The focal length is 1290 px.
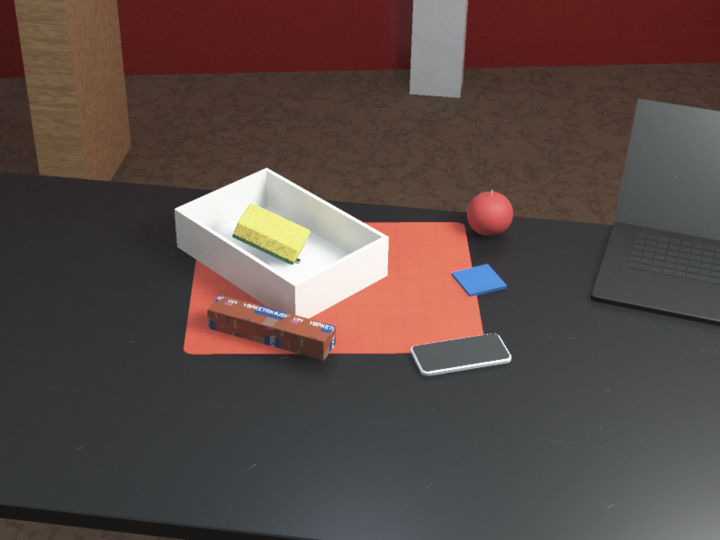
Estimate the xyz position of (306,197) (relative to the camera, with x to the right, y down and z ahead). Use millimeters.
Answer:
(-91, -122, 2188)

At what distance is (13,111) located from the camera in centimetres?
431.6

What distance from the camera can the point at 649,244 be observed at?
2184mm

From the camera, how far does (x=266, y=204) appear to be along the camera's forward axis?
2.282 metres

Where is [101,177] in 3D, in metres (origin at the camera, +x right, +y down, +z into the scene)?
(-0.770, -0.275, 3.851)

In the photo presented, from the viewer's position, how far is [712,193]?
2199 mm

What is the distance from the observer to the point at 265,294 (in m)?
2.031

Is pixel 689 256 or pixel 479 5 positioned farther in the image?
pixel 479 5

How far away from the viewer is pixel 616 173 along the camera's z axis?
403.3 centimetres

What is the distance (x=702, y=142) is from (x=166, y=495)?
110.4cm

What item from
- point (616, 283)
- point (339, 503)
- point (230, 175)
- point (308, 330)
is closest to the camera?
point (339, 503)

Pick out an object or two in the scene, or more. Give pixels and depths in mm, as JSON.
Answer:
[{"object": "phone", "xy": [460, 355], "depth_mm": 1934}, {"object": "tile", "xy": [479, 280], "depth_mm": 2100}]

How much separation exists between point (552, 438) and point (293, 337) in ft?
1.348

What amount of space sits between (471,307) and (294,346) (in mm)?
300

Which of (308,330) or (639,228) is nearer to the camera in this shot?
(308,330)

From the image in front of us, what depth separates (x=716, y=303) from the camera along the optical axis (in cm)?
204.7

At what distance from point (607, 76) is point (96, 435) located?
3.200 metres

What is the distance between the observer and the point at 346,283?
204.7 cm
